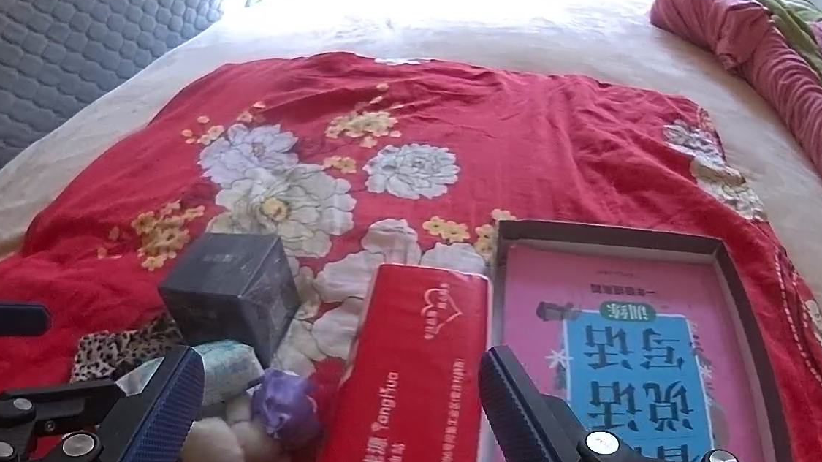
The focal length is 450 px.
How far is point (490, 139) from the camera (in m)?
0.52
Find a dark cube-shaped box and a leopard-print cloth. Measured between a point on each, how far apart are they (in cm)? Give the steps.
Dark cube-shaped box: at (229, 287), depth ≈ 29.8 cm
Leopard-print cloth: at (104, 353), depth ≈ 32.7 cm
Gap in the image plane ≈ 13.7 cm
Depth gap = 32.7 - 29.8 = 2.9 cm
Distance = √(gap in the image plane² + depth gap²) = √(13.7² + 2.9²) = 14.0 cm
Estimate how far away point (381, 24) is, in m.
0.93
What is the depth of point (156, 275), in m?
0.41
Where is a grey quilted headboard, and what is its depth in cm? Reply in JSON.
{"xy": [23, 6], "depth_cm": 63.3}
